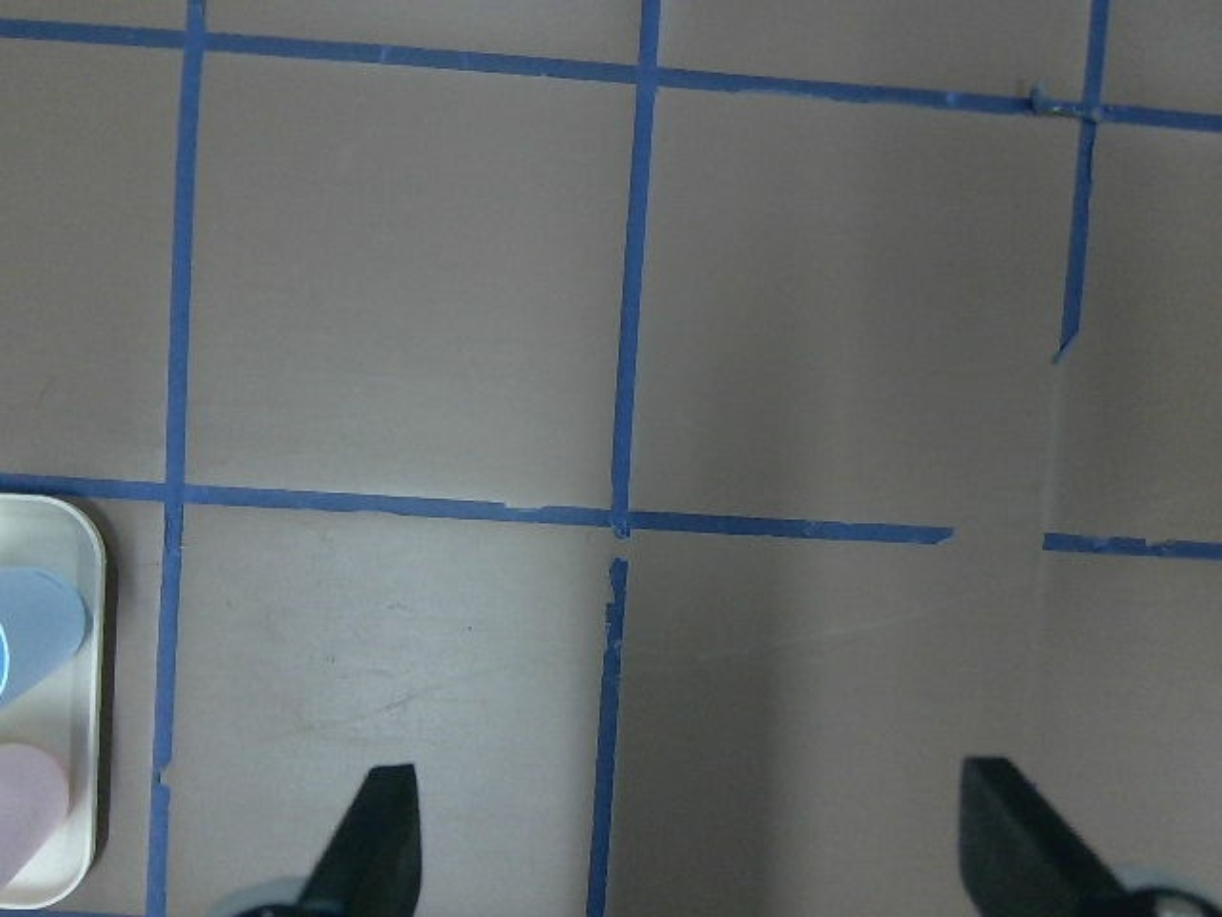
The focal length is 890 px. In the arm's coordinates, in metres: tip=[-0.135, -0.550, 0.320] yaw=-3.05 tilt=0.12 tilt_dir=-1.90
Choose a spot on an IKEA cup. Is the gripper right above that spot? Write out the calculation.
IKEA cup: at (44, 619)
Going straight down, the gripper lands at: (615, 567)
Gap right in the image ≈ -0.277 m
Gap up in the image ≈ -0.013 m
Image right, in the arm's axes = (cos(yaw), sin(yaw)) = (cos(-3.05), sin(-3.05)) = (-0.996, -0.091)
Image up, in the arm's axes = (-sin(yaw), cos(yaw)) = (0.091, -0.996)
Move = gap right × image right + gap up × image up = -0.277 × (-0.996, -0.091) + (-0.013) × (0.091, -0.996) = (0.275, 0.038) m
New position = tip + move = (-0.135, -0.550) + (0.275, 0.038) = (0.140, -0.512) m
Distance to move = √(0.275² + 0.038²) = 0.278 m
Lined up (within 0.02 m)? 0.278 ≥ 0.02, so no
